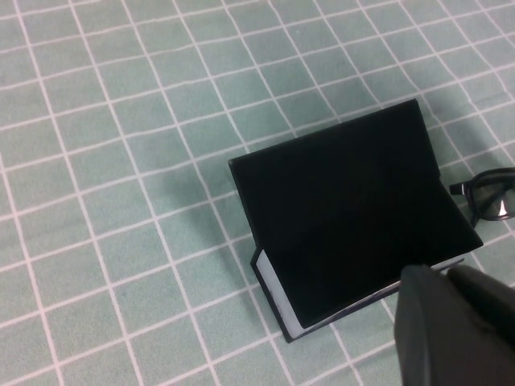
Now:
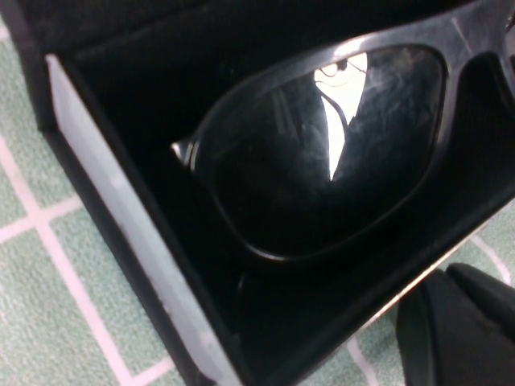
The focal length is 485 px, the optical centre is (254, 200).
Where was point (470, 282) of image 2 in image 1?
on the gripper
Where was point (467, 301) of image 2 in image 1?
on the gripper
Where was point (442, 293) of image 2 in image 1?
on the gripper
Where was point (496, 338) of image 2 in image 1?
on the gripper
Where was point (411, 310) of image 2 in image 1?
on the gripper
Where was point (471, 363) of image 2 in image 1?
on the gripper
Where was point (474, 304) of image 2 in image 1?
on the gripper
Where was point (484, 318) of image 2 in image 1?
on the gripper
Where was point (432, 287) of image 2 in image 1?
on the gripper
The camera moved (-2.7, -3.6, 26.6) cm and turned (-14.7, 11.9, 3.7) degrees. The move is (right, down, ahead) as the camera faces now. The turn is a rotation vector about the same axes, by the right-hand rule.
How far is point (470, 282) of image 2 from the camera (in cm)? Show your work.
In image 1: it moves with the camera, so can't triangulate
Depth by eye ≈ 10.0 cm
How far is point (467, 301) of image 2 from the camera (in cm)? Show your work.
In image 1: it moves with the camera, so can't triangulate
Depth by eye ≈ 9.2 cm
